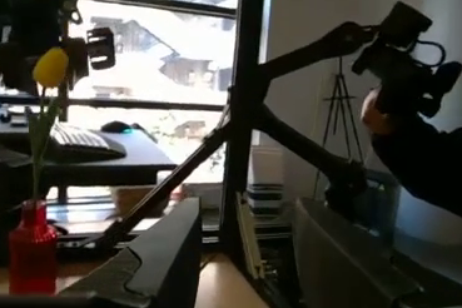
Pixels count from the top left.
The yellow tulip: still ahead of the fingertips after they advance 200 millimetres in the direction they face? yep
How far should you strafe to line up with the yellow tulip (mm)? That's 195 millimetres left.
